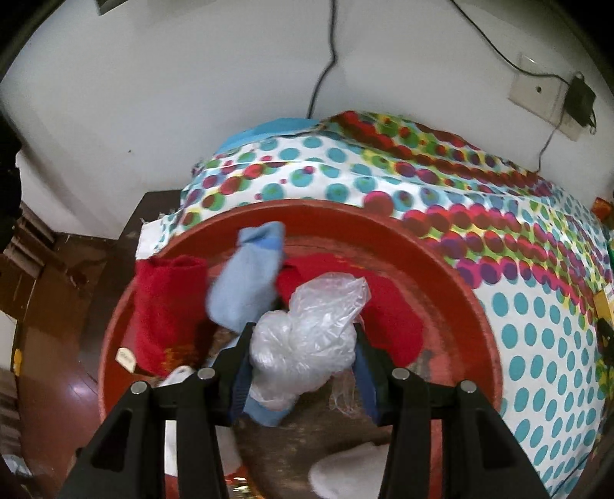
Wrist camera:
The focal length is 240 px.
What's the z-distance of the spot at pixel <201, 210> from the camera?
230 mm
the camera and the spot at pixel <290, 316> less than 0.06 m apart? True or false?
false
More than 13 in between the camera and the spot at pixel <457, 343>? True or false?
false
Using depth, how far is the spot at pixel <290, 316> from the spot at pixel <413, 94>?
316 mm
